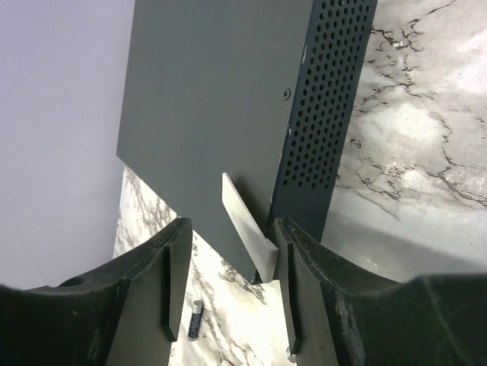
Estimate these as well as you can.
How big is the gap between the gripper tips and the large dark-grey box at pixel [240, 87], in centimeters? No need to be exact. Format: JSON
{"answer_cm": 9}

